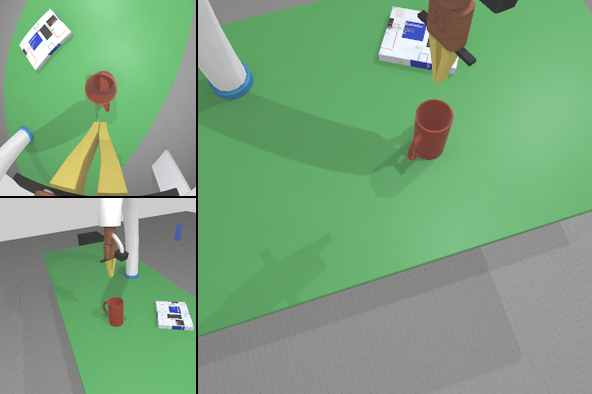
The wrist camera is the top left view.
The range from the camera to the mug at (101, 88) is 32.8 centimetres.
From the lens, the box at (44, 38) is about 28.1 centimetres away.
The z-distance from the camera to the point at (152, 111) is 33.7 centimetres.
A straight line from the point at (12, 148) to the mug at (101, 88) would be 41.3 centimetres long.
